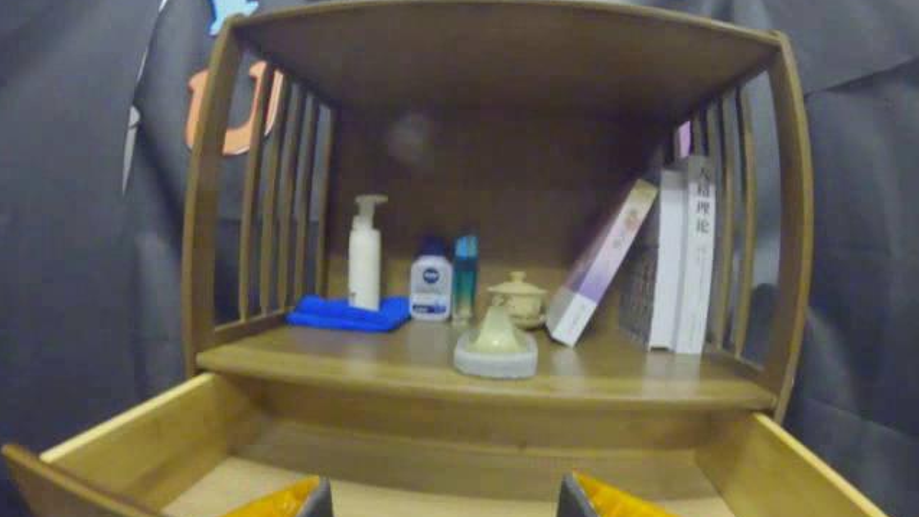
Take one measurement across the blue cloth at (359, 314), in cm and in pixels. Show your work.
Physical size ≈ 16.0 cm
Edges: (290, 313), (409, 315)
Size in pixels = √((409 − 290)² + (315 − 313)²) = 119 px
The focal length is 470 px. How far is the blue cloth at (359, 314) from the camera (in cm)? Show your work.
Distance = focal length × physical size / size in pixels = 470 × 16.0 / 119 = 63.2 cm
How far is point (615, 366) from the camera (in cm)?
44.3
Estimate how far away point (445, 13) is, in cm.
34.7
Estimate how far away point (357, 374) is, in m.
0.383
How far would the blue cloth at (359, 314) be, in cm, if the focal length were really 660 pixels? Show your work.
Distance = focal length × physical size / size in pixels = 660 × 16.0 / 119 = 88.7 cm
